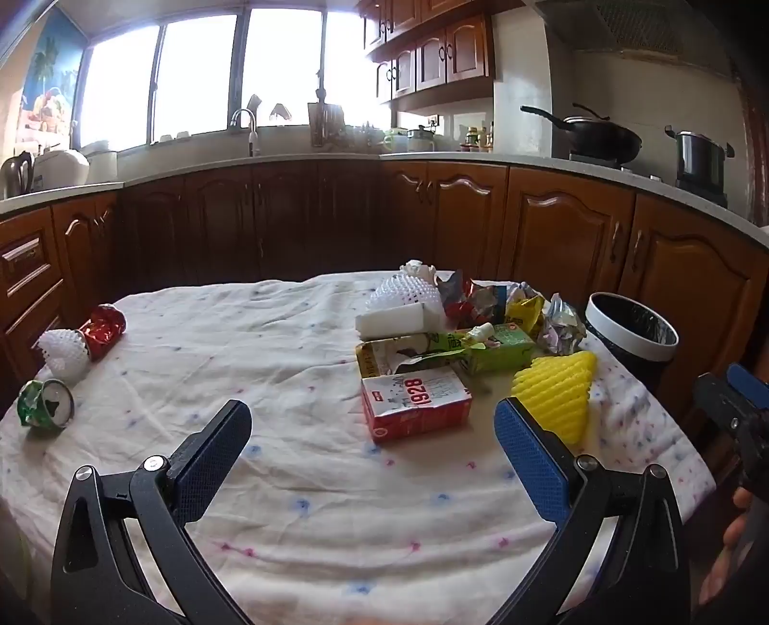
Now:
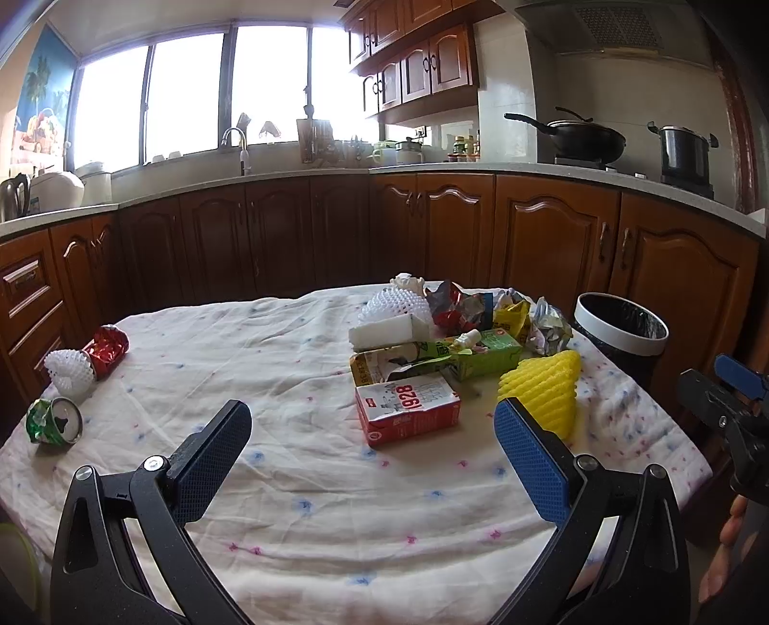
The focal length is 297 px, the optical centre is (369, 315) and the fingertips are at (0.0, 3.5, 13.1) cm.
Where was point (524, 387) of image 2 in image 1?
[539, 386]
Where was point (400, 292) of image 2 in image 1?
[411, 280]
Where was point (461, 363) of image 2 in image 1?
[472, 357]
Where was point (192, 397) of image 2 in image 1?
[187, 382]
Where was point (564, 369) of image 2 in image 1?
[582, 370]
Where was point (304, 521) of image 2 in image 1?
[302, 522]
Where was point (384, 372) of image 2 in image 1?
[392, 363]
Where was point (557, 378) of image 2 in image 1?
[574, 379]
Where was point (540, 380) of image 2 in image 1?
[557, 380]
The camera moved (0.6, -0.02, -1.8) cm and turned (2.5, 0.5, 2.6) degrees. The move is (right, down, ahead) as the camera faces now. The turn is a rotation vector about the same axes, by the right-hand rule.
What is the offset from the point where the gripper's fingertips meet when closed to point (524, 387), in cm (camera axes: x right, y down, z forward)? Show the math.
Match in image 1: (539, 386)
Lens distortion: too large to triangulate
Estimated depth ≈ 22.1 cm
Right of the camera ≈ 13.0 cm
Down from the camera ≈ 6.0 cm
From the fingertips = (right, down, depth) - fingertips = (13.0, 6.0, 22.1) - (0.0, 3.5, 13.1) = (13.0, 2.5, 9.0) cm
If I closed now, would that point be between the fingertips? no
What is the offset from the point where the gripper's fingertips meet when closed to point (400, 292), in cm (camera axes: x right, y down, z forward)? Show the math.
Match in image 1: (411, 280)
Lens distortion: small
Corrected for the turn = (411, 280) rotated by (-2.5, -0.5, -2.6) degrees = (407, 291)
Disparity in x = 407 - 400 = 7 px, too small to triangulate
Estimated depth ≈ 38.3 cm
Right of the camera = (x - centre x) × depth / focal length = (400 - 369) × 38.3 / 297 = 4.0 cm
Down from the camera = (y - centre y) × depth / focal length = (292 - 315) × 38.3 / 297 = -3.0 cm
From the fingertips = (right, down, depth) - fingertips = (4.0, -3.0, 38.3) - (0.0, 3.5, 13.1) = (4.0, -6.5, 25.2) cm
If I closed now, would that point be between the fingertips? no
